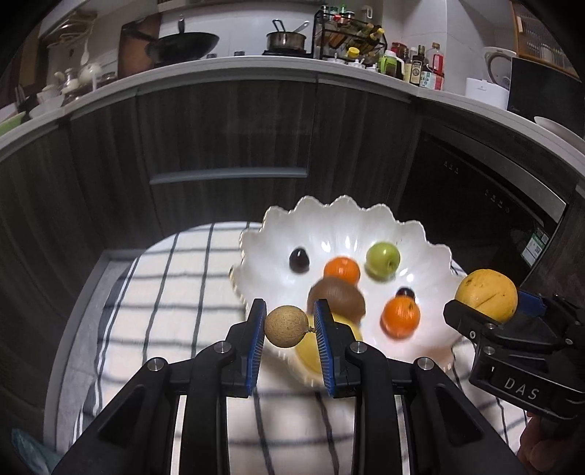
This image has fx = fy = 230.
please estimate depth for the checked cloth at pixel 176,278
[centimeters] Number only.
Answer:
28.7
Report the depth difference of the spot at 302,110 with respect to the white scalloped bowl at pixel 340,216. [centimeters] Number only.
Answer:
27.4
What's the camera depth reading for the spot at 346,198 (centimeters)? Number only.
Answer:
34.1
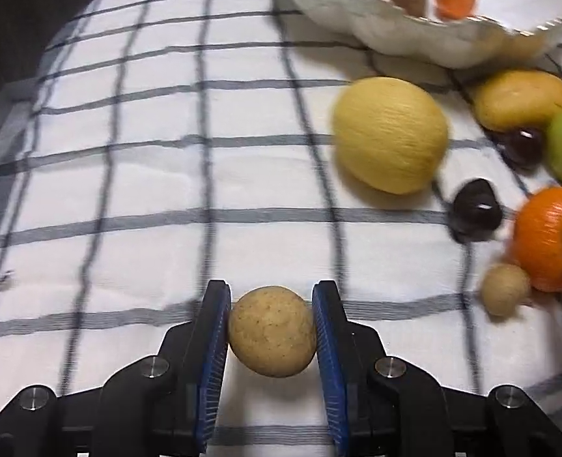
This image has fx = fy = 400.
please estimate depth for the checked cloth at pixel 146,172
[centimeters] Number only.
Answer:
21.1
What's the camera depth reading for the spot at 280,381 (centimeters)? Number only.
Answer:
15.0
